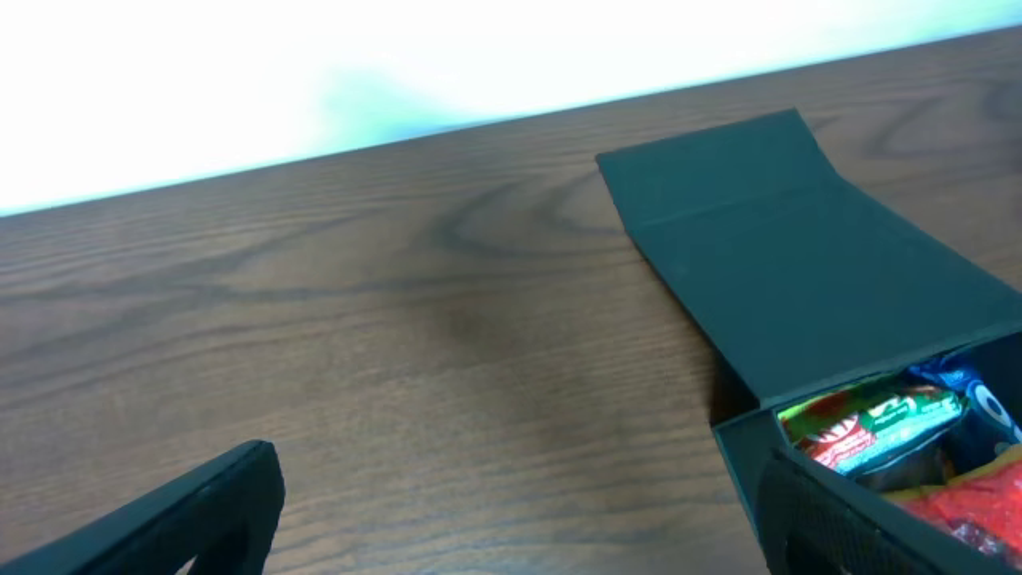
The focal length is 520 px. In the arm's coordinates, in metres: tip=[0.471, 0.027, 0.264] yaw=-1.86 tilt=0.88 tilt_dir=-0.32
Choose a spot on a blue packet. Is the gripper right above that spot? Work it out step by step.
Blue packet: at (984, 432)
Where the gripper would land: (500, 509)
Offset right in the image ≈ 0.308 m
Offset up in the image ≈ 0.045 m
Image right, in the arm's axes = (cos(yaw), sin(yaw)) = (cos(-1.86), sin(-1.86)) = (-0.285, -0.958)
Image up, in the arm's axes = (-sin(yaw), cos(yaw)) = (0.958, -0.285)
Move = offset right × image right + offset up × image up = 0.308 × (-0.285, -0.958) + 0.045 × (0.958, -0.285) = (-0.045, -0.308) m
New position = tip + move = (0.471, 0.027) + (-0.045, -0.308) = (0.426, -0.281) m
Distance to move = √((-0.045)² + (-0.308)²) = 0.311 m
Lined up (within 0.02 m)? 0.311 ≥ 0.02, so no
